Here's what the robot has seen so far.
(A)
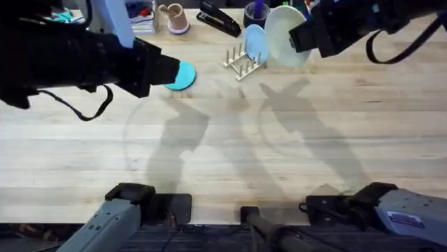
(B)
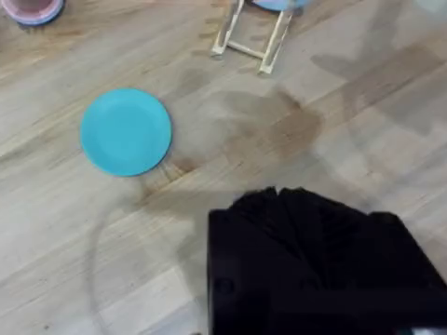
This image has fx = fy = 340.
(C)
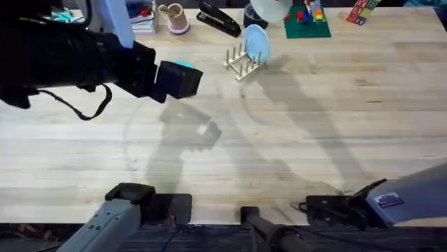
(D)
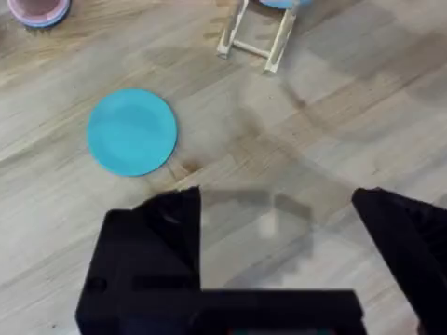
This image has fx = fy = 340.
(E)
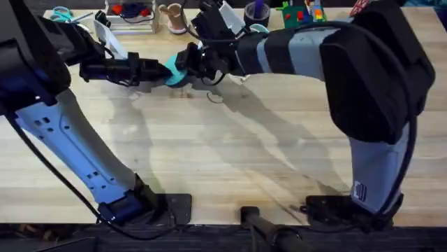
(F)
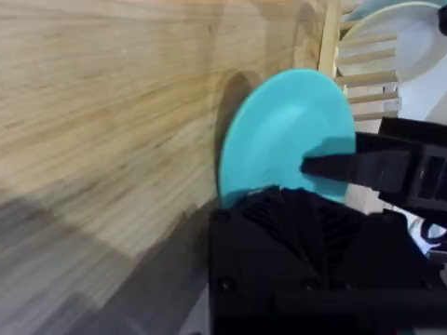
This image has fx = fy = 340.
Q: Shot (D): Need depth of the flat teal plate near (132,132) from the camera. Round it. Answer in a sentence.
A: The distance from the camera to the flat teal plate near (132,132) is 43 cm.
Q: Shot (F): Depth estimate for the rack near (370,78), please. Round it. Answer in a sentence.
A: The depth of the rack near (370,78) is 40 cm.
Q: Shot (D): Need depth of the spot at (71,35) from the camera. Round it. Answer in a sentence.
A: The spot at (71,35) sits 45 cm from the camera.
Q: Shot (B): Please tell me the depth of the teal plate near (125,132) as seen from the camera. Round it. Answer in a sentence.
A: The teal plate near (125,132) sits 43 cm from the camera.
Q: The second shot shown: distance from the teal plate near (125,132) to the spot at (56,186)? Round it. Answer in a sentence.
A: distance from the teal plate near (125,132) to the spot at (56,186) is roughly 11 cm
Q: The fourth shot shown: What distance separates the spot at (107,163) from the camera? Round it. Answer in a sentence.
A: As far as I can tell, the spot at (107,163) is 42 cm from the camera.
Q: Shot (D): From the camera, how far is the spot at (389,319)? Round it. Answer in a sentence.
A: The estimated depth of the spot at (389,319) from the camera is 43 cm.
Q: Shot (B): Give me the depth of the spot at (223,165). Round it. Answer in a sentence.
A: The z-distance from the camera to the spot at (223,165) is 44 cm.
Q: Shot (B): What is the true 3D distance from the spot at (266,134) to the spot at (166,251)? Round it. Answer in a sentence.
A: The spot at (266,134) and the spot at (166,251) sit about 20 cm from each other.
